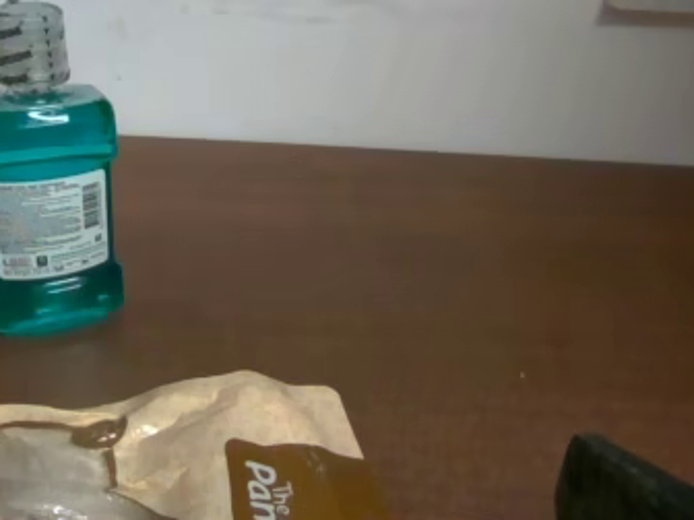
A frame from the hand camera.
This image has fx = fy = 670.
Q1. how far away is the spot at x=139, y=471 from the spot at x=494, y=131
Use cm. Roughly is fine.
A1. 51 centimeters

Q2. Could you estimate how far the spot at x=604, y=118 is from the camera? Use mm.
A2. 679 millimeters

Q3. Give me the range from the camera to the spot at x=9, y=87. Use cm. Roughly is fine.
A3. 29 centimeters

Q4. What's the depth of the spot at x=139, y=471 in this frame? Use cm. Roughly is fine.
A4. 26 centimeters

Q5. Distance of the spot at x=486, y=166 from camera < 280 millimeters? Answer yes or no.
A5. no

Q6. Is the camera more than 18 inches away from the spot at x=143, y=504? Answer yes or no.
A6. no

